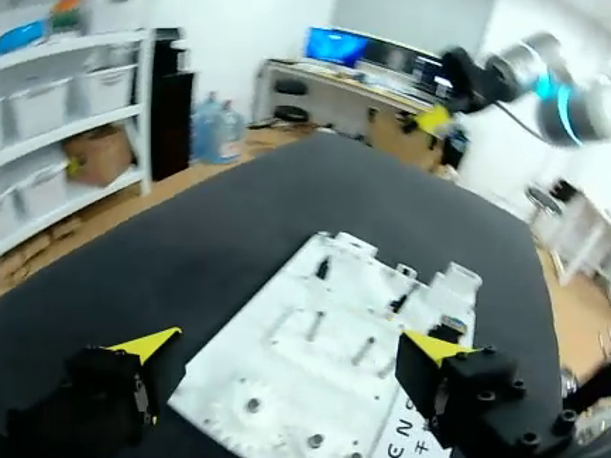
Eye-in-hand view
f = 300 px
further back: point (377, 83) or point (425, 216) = point (377, 83)
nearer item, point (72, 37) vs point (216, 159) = point (72, 37)
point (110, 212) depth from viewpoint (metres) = 1.40
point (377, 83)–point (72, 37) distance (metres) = 2.50
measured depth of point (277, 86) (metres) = 2.13
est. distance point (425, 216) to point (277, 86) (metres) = 1.96
